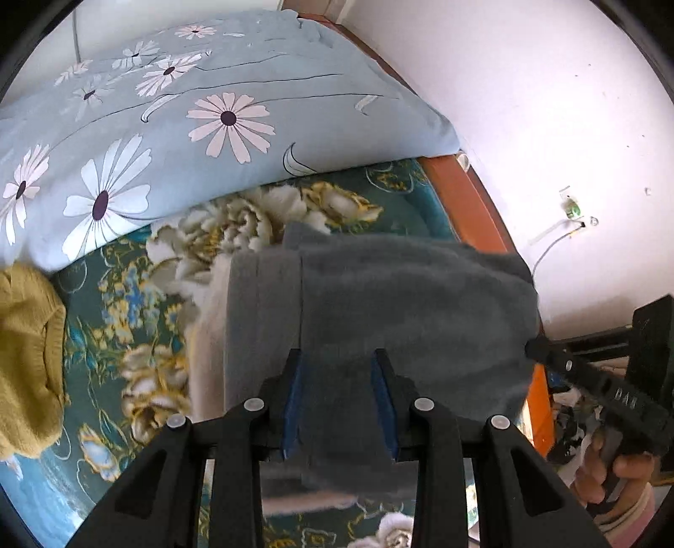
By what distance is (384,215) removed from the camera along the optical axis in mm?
399

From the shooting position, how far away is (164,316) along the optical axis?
28.4cm

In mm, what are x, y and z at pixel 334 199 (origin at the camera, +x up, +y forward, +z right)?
(137, 382, -2)

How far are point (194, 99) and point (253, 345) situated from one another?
0.435 m

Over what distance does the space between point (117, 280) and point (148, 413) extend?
0.610 feet

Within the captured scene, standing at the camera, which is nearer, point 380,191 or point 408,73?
point 380,191

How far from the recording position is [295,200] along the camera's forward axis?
1.208 feet

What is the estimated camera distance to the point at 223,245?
331 mm

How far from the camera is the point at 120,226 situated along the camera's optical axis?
264mm

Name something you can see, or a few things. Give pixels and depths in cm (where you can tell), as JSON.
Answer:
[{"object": "cream fluffy garment", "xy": [208, 337]}, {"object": "teal flowered bedspread", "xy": [105, 295]}, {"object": "mustard knitted garment", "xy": [25, 358]}, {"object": "grey sweater", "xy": [400, 303]}, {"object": "pale blue daisy-print quilt", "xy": [189, 126], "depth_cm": 29.3}]

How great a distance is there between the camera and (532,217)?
3.695 ft

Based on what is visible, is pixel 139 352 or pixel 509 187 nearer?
pixel 139 352

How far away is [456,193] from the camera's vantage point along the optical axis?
1.580ft

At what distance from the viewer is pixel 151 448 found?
0.164ft

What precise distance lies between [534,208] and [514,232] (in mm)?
205

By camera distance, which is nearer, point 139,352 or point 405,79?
point 139,352

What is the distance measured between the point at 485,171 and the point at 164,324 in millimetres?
1659

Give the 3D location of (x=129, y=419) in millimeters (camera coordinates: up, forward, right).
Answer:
(-171, 228, -270)
